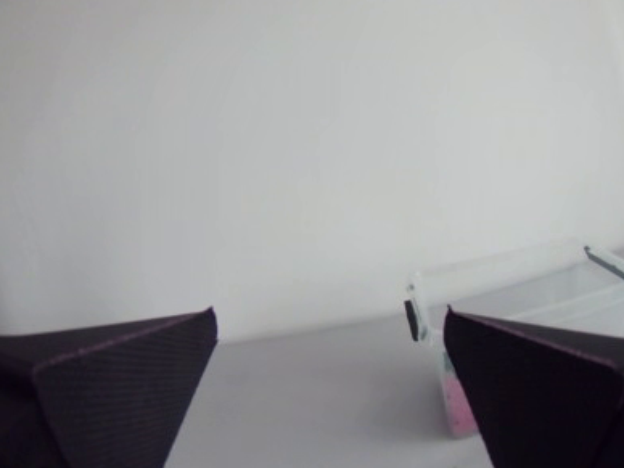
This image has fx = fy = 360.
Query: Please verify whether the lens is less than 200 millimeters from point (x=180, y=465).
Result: Nope
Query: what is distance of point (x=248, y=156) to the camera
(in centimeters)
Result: 71.1 centimeters
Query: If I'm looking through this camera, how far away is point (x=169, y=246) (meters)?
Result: 0.758 meters
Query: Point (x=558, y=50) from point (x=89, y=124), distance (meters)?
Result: 1.104 meters
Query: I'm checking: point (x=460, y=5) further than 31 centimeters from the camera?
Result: Yep
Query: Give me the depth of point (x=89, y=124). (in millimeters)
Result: 706 millimeters
